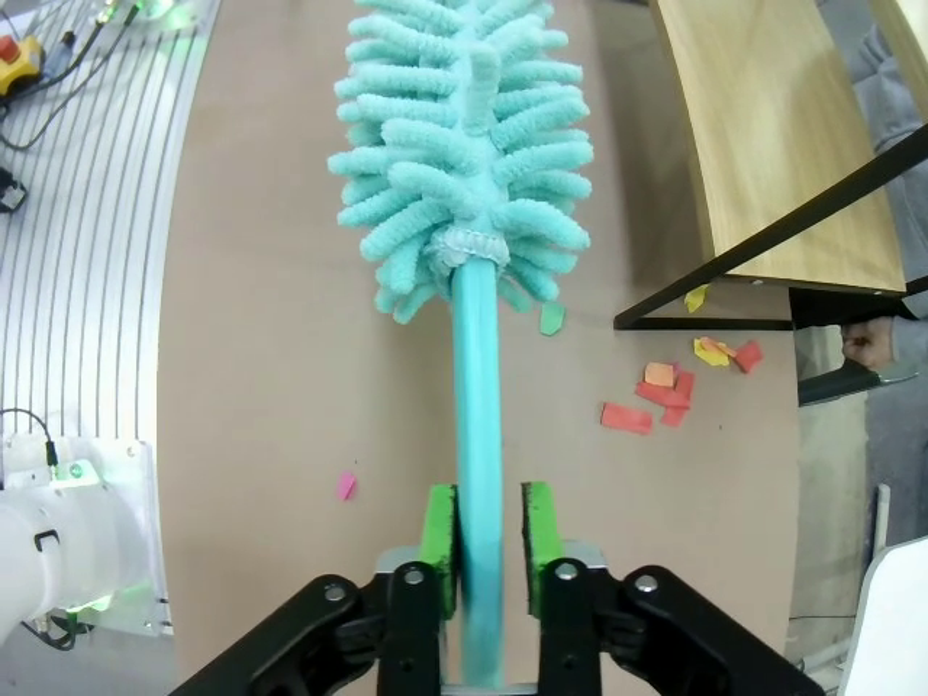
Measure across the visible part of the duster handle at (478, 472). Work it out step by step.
Real span ≈ 1.1 cm
Edge pixels: (457, 473), (502, 472)
Span in pixels = sqrt((502 - 457)^2 + (473 - 472)^2) = 45 px
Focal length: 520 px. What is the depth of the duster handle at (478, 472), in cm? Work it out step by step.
Distance = focal length * real span / span in pixels = 520 * 1.1 / 45 = 12.7 cm
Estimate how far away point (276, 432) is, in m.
0.404
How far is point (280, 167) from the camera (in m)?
0.430
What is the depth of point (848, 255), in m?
0.295
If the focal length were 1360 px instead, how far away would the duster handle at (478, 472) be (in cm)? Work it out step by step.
Distance = focal length * real span / span in pixels = 1360 * 1.1 / 45 = 33.2 cm
